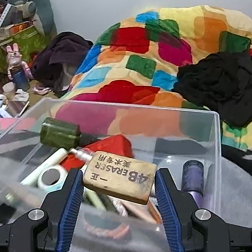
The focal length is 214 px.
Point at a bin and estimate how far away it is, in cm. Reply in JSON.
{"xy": [216, 135], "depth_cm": 20.2}
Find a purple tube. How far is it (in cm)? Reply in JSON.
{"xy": [192, 173], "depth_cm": 22.3}
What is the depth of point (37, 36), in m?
1.658
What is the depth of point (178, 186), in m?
0.242
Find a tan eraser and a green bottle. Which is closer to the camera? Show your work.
Tan eraser: at (119, 178), depth ≈ 11.6 cm
Green bottle: at (59, 133), depth ≈ 29.9 cm
Comparison: 11.6 < 29.9
Closer to the camera: tan eraser
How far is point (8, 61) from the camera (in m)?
1.115
